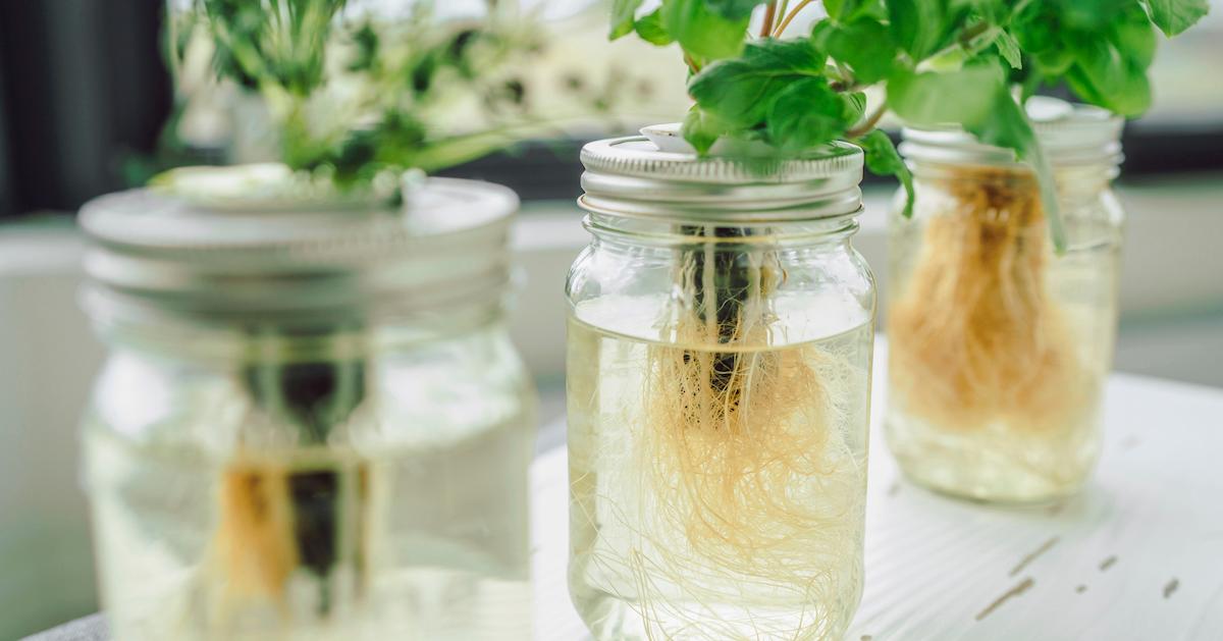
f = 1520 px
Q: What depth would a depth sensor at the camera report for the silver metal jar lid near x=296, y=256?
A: 27cm
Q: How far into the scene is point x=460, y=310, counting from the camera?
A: 29cm
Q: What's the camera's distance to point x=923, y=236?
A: 44cm
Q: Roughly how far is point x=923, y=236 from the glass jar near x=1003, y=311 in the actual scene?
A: 3cm
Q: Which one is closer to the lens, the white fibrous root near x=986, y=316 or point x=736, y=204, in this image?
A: Point x=736, y=204
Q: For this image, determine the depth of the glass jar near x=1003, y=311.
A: 43cm
